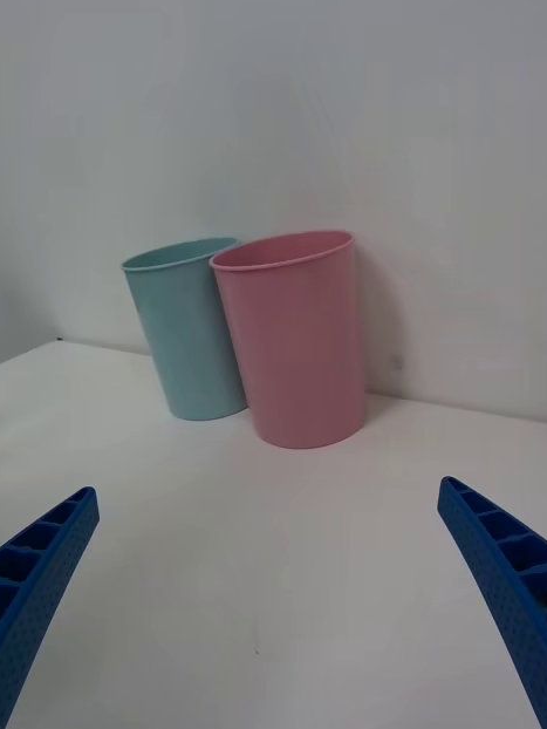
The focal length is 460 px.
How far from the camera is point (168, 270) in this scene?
54.7cm

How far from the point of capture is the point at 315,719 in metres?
0.281

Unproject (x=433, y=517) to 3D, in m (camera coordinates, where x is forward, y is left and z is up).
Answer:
(0.412, -0.143, -0.137)

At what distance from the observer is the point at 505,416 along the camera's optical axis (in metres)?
0.533

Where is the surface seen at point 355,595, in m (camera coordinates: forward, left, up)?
(0.354, -0.063, -0.179)

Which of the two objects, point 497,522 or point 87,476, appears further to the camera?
point 87,476

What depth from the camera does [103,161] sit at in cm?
76.9

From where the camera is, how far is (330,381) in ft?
1.682

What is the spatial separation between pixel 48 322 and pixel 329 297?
92.4 cm

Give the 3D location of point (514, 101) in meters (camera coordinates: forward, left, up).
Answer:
(0.403, -0.211, 0.231)

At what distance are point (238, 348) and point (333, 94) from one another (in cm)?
29.5

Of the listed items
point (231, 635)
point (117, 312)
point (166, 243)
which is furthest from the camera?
point (117, 312)

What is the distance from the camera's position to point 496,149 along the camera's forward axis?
427 mm

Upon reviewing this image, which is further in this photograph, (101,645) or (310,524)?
(310,524)

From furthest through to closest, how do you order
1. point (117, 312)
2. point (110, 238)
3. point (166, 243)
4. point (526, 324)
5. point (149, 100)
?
point (117, 312) > point (110, 238) > point (166, 243) > point (149, 100) > point (526, 324)

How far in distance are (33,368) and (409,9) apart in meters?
0.904

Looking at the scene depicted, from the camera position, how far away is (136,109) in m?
0.676

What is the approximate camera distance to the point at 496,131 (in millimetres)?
421

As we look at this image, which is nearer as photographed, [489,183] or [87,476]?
[489,183]

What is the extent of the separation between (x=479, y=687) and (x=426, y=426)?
291mm

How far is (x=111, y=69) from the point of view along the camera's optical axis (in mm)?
671

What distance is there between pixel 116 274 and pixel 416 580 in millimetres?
755

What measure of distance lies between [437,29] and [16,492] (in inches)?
26.45
